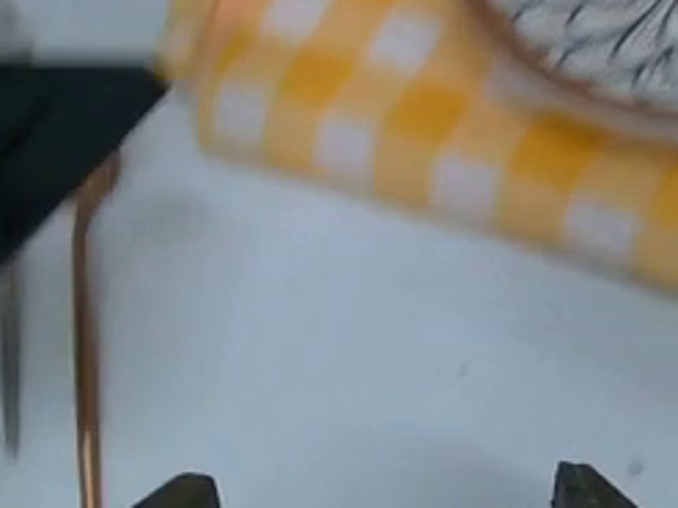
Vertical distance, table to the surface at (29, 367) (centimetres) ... 0.0
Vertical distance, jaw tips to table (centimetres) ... 21.2
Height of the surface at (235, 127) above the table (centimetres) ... 1.7
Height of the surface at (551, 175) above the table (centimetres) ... 1.9
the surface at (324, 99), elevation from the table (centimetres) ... 2.0
